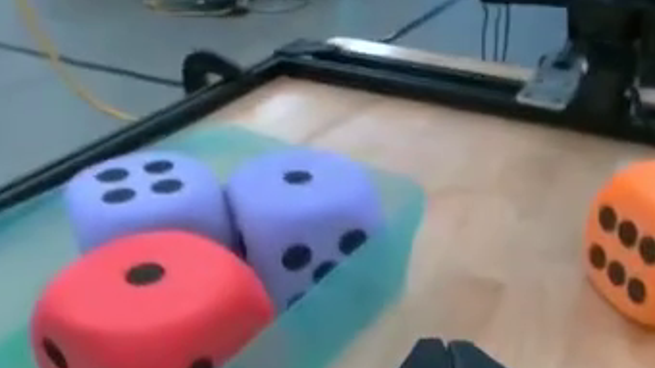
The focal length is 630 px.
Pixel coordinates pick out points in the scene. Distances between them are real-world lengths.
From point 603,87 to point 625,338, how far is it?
0.332 meters

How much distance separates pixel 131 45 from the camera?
12.375ft

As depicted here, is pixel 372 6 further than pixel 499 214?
Yes

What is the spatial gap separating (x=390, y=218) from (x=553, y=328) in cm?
12.0

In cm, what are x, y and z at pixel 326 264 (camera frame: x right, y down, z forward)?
(0.0, 4.4, 34.1)

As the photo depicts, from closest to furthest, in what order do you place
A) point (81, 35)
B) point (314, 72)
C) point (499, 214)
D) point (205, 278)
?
point (205, 278)
point (499, 214)
point (314, 72)
point (81, 35)

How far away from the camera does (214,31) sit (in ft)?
13.212

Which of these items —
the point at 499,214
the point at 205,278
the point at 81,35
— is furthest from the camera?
the point at 81,35

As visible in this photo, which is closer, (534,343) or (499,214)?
(534,343)

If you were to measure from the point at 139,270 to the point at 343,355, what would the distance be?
12.6 centimetres

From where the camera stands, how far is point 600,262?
37.6 cm

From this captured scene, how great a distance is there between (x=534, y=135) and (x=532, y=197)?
12.5 cm

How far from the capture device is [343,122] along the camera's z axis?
63.6 cm

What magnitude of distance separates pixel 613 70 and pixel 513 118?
0.106 m

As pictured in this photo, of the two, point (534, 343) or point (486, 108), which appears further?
point (486, 108)

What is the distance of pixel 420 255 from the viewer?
1.408 feet

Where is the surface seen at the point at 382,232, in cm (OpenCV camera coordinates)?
(3.1, 2.7, 34.4)

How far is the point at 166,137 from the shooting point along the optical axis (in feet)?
1.984

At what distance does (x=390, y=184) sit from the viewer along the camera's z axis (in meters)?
0.379

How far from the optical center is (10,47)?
146.15 inches

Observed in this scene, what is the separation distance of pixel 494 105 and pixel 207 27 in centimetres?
369.2

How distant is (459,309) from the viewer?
1.233 ft

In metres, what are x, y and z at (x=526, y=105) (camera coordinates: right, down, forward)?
(0.204, -0.080, 0.632)
